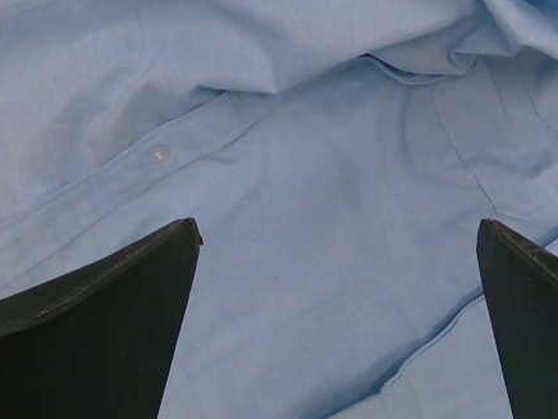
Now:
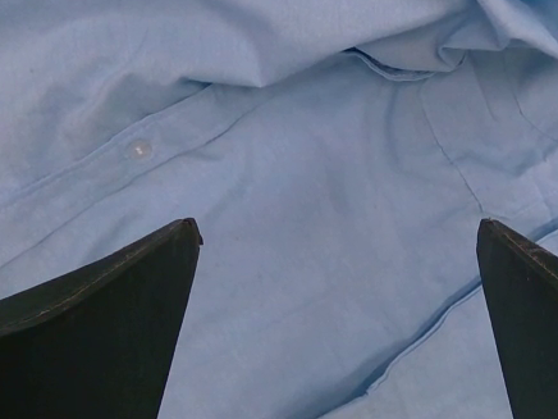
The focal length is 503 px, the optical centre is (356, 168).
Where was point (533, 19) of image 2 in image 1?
[543, 25]
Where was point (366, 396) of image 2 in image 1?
[380, 395]
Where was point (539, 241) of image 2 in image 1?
[553, 242]
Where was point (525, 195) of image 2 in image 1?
[540, 196]
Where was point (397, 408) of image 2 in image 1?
[410, 406]
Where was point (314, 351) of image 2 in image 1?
[329, 350]
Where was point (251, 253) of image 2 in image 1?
[268, 254]
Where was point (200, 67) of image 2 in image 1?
[215, 75]
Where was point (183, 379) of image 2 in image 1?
[204, 375]
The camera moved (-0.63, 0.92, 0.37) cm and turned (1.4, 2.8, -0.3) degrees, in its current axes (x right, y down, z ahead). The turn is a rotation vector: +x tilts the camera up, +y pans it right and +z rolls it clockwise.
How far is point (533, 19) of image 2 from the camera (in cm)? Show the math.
Match in image 1: (543, 25)
Lens distortion: small
Corrected for the turn = (543, 25) rotated by (-1.4, -2.8, 0.3) degrees = (515, 41)
Disparity in y = 41 − 19 = 22 px
Pixels from centre = 41 − 168 = -127 px
Depth = (focal length × move down − pixels from centre × move ahead) / disparity = (503 × 0.92 − (-127) × 0.37) / 22 = (462.76 − (-46.99)) / 22 = 509.75 / 22 = 23.2 cm
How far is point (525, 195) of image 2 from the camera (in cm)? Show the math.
Match in image 1: (540, 196)
Lens distortion: small
Corrected for the turn = (540, 196) rotated by (-1.4, -2.8, 0.3) degrees = (513, 209)
Disparity in y = 209 − 195 = 14 px
Pixels from centre = 209 − 168 = 41 px
Depth = (focal length × move down − pixels from centre × move ahead) / disparity = (503 × 0.92 − 41 × 0.37) / 14 = (462.76 − 15.17) / 14 = 447.59 / 14 = 32.0 cm
